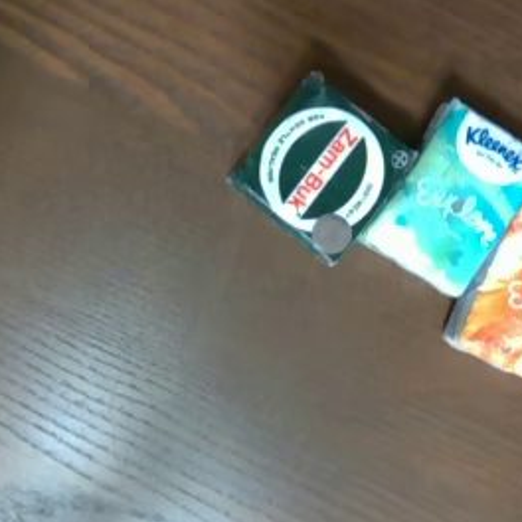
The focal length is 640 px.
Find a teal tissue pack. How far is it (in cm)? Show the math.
Location: (437, 228)
Endpoints: (411, 271), (501, 127)
Size in the image = sqrt((501 - 411)^2 + (271 - 127)^2) = 170 px
Physical size: about 7.4 cm
Depth = focal length * physical size / size in the image = 640 * 7.4 / 170 = 27.9 cm
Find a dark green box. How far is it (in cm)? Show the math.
Location: (323, 169)
Endpoints: (271, 124), (376, 211)
Size in the image = sqrt((376 - 271)^2 + (211 - 124)^2) = 136 px
Physical size: about 6.0 cm
Depth = focal length * physical size / size in the image = 640 * 6.0 / 136 = 28.2 cm
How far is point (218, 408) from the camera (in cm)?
31.7
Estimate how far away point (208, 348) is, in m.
0.316
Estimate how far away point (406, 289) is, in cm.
31.2
